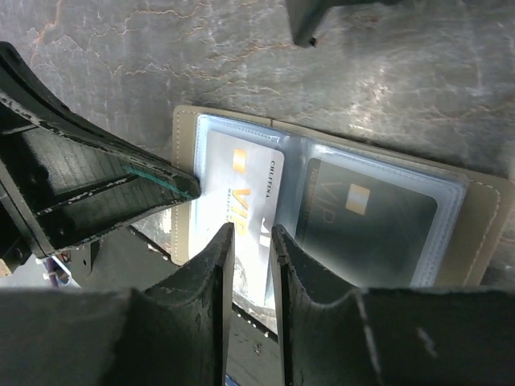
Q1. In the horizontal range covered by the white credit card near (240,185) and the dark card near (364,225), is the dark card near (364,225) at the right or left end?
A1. right

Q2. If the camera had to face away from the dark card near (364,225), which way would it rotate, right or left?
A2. left

